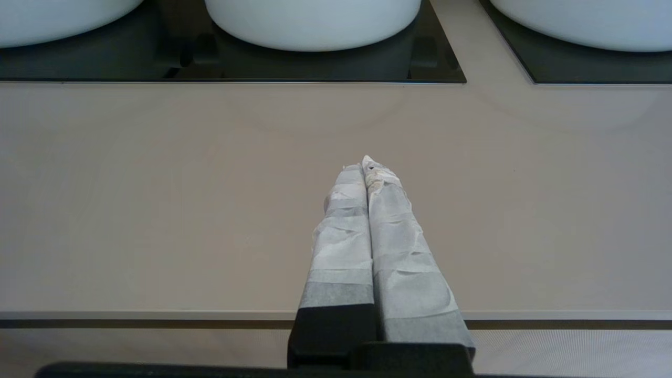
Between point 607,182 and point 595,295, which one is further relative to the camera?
point 607,182

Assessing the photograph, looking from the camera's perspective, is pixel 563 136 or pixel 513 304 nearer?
pixel 513 304

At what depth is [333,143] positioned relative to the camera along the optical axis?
1.099ft

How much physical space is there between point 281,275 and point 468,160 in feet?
0.664

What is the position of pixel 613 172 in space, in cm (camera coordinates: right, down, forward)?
(25.9, -1.7, 31.3)

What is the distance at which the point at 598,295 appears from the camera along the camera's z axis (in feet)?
0.792

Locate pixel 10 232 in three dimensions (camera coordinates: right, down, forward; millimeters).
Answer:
(-263, 33, 268)

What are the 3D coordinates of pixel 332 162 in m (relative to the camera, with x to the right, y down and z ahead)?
(-0.005, -0.027, 0.319)

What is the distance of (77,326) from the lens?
22.6cm

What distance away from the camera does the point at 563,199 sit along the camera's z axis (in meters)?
0.294

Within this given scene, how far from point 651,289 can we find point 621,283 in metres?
0.020

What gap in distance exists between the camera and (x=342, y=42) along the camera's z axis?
1.366ft

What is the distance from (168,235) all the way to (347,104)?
0.725ft

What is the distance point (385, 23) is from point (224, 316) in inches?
14.91

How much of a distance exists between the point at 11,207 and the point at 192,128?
163 mm

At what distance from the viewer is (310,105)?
1.211ft

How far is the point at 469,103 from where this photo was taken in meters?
0.375

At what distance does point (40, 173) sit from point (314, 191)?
25.3 centimetres

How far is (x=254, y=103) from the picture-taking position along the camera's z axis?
37.2cm

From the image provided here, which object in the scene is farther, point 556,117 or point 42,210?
point 556,117

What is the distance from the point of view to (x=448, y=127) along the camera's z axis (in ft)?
1.149
